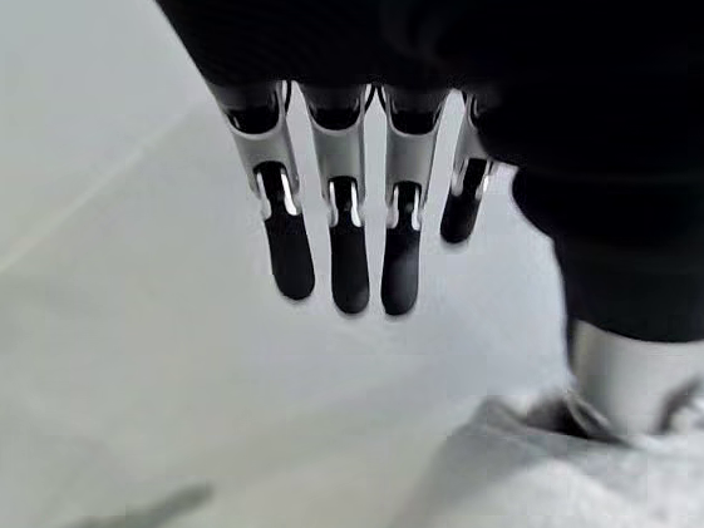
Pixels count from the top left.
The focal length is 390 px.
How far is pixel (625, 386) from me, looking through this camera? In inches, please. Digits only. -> 6.2
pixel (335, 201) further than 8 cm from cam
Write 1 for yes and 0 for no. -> 1
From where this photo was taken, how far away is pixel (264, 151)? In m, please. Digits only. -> 0.118
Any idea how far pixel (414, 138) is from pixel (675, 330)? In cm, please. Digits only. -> 10.6
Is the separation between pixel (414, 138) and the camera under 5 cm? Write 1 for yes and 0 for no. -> 0
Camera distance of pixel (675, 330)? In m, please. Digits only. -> 0.122
